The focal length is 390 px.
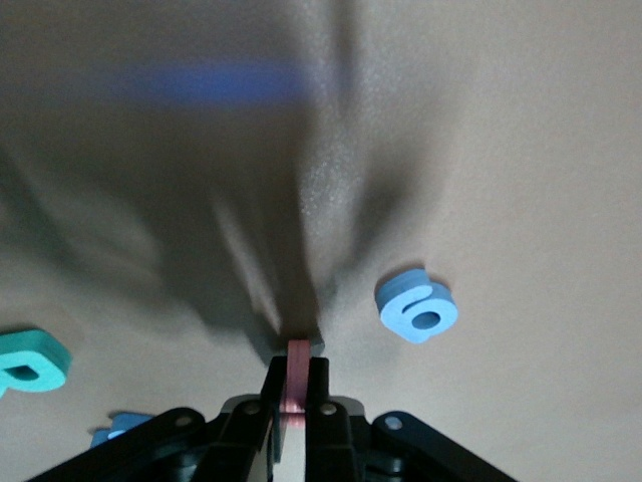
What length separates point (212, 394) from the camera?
6.71 inches

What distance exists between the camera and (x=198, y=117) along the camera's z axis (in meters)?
0.086

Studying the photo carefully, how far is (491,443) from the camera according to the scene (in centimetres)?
27.3

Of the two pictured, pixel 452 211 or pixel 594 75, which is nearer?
pixel 594 75

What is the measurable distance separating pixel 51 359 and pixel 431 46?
14.7cm

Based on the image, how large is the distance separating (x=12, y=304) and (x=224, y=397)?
9.0 centimetres

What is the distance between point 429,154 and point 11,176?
0.331 ft

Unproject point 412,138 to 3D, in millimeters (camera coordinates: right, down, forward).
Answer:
(22, -27, 97)

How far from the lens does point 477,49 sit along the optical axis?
0.085 m

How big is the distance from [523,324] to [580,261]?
3.9 centimetres

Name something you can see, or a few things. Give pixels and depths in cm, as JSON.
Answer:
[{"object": "small red lowercase letter", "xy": [298, 370], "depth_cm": 14.3}]

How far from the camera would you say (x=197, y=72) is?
8.0 cm

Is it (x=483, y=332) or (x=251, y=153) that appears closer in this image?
(x=251, y=153)

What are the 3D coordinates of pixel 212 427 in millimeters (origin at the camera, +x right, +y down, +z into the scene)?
(-34, 54, 116)

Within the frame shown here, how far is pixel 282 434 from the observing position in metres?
0.140

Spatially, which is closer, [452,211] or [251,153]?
[251,153]

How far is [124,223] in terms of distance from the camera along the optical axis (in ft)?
0.336

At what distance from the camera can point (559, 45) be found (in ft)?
0.284
